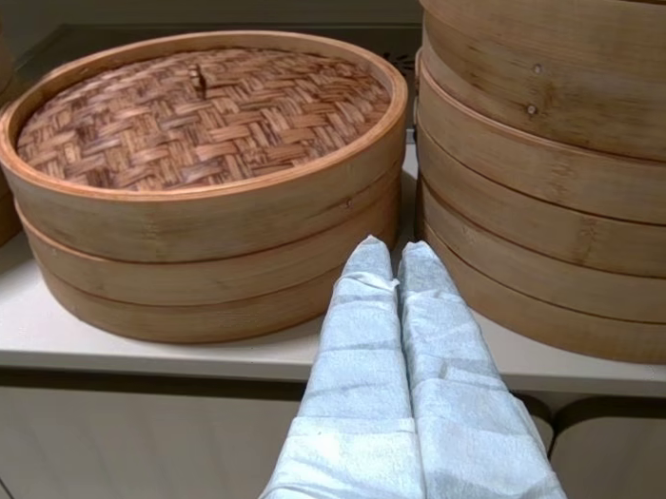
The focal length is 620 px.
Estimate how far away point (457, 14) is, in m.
0.304
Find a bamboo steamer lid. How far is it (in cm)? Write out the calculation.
Pixel: (197, 146)
Edge pixels: (4, 165), (403, 127)
Size in pixels = √((403 − 4)² + (165 − 127)²) = 401 px
Actual size ≈ 23.0 cm
Depth = focal length × actual size / size in pixels = 620 × 23.0 / 401 = 35.6 cm
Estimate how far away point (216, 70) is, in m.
0.439
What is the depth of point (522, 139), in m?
0.302
